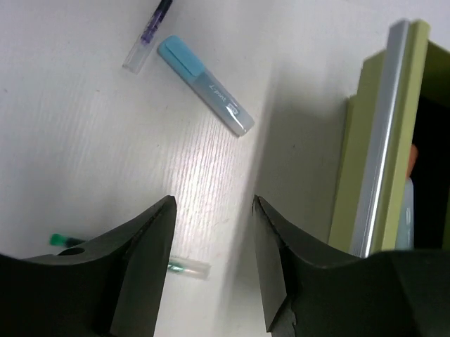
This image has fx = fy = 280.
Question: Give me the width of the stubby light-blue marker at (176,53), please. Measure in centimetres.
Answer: around 2.3 centimetres

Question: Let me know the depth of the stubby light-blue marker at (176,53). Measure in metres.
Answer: around 0.257 metres

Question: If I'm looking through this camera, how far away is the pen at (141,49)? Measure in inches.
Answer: around 10.3 inches

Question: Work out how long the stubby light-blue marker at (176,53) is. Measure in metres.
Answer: around 0.117 metres

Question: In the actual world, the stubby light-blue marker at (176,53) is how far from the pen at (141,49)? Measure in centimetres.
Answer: around 3.4 centimetres

